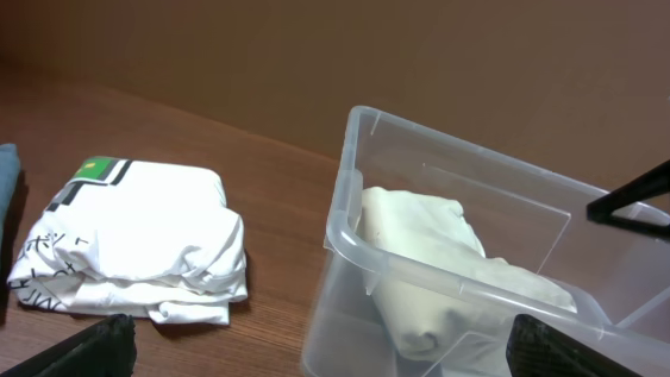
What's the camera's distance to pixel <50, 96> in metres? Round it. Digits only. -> 0.51
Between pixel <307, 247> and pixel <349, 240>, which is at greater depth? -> pixel <307, 247>
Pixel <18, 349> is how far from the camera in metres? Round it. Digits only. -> 0.23
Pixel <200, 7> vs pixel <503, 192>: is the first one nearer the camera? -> no
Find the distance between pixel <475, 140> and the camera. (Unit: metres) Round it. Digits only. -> 0.59
